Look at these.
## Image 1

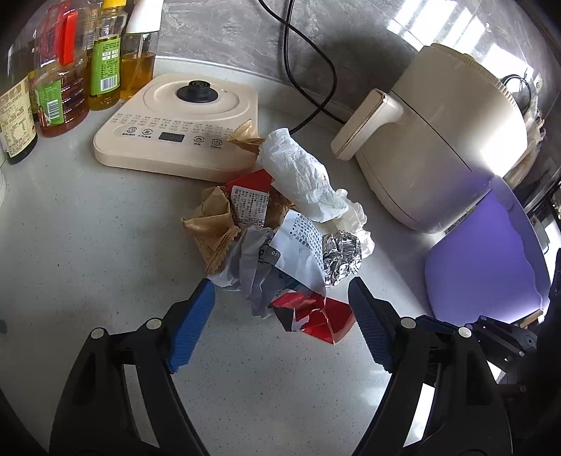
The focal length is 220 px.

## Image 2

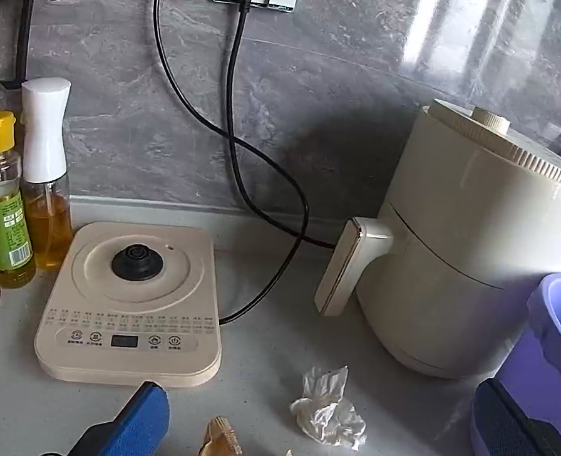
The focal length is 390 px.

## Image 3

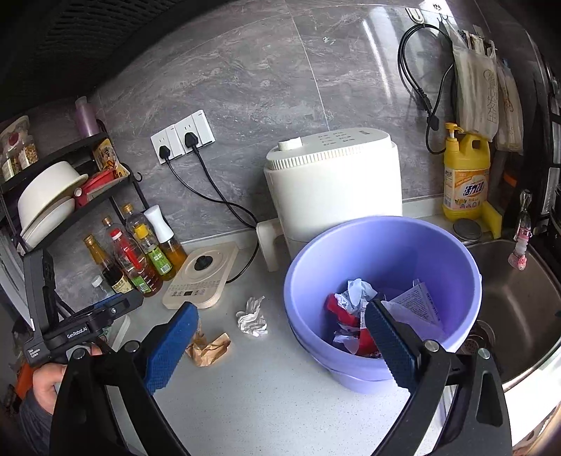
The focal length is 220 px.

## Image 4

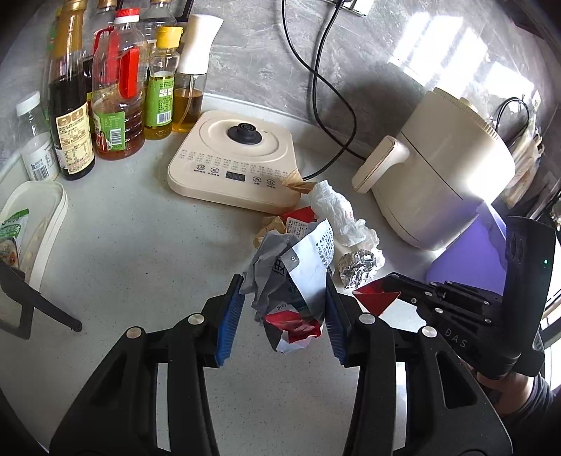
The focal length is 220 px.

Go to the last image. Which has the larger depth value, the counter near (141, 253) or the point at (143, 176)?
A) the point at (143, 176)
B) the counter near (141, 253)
A)
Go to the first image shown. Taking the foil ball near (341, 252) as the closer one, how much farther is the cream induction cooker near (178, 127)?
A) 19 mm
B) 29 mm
B)
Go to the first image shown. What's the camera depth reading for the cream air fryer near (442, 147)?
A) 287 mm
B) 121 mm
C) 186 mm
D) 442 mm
C)
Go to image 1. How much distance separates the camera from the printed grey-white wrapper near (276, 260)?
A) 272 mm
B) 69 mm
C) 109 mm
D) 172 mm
C)
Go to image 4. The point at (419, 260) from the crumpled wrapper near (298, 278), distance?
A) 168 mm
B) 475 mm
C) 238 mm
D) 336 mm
D)
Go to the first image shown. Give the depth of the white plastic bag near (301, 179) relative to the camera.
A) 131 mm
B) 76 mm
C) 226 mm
A)
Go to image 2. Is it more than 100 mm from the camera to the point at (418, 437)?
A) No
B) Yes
B)
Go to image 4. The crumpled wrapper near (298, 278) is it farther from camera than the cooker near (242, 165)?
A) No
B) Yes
A)
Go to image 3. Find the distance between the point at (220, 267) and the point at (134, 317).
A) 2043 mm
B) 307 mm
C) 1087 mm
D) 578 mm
B)
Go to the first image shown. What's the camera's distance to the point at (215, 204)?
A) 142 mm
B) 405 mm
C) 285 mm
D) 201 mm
A)
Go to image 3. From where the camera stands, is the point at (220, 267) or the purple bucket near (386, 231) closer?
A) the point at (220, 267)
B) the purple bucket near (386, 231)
B)
